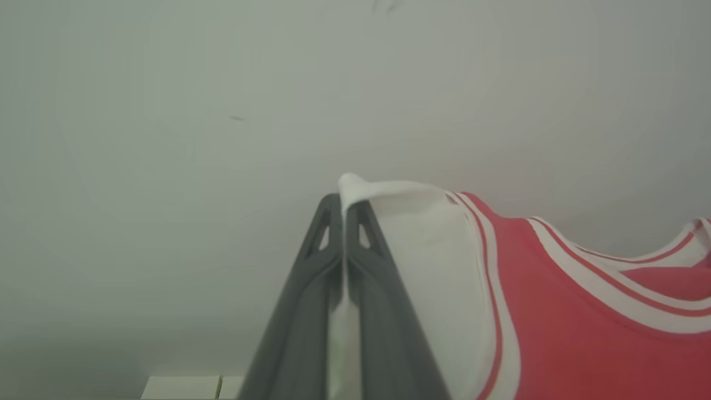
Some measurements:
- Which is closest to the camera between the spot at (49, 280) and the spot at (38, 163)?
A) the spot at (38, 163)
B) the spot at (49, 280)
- A) the spot at (38, 163)
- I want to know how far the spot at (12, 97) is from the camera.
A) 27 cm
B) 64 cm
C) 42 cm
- A) 27 cm
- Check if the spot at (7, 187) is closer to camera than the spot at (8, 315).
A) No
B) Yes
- B) Yes
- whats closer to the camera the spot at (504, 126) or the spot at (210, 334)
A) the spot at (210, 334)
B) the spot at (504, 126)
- B) the spot at (504, 126)
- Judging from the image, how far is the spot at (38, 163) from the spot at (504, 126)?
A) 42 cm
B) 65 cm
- A) 42 cm
